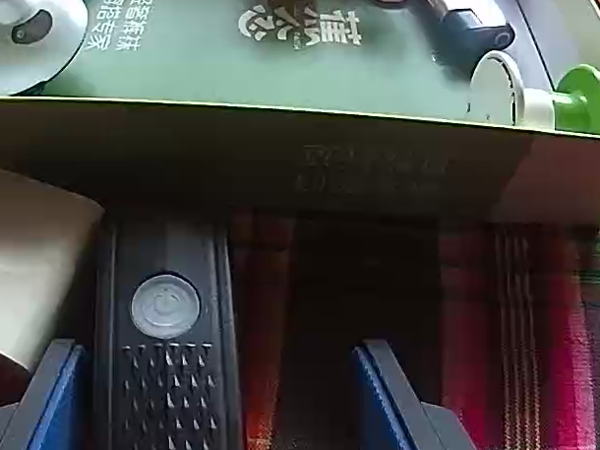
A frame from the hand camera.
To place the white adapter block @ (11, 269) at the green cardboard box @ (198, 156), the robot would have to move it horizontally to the right in the image.
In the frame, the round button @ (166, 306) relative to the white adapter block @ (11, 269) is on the right.
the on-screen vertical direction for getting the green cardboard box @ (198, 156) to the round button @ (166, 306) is down
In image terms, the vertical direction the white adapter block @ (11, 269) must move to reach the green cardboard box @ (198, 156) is up.
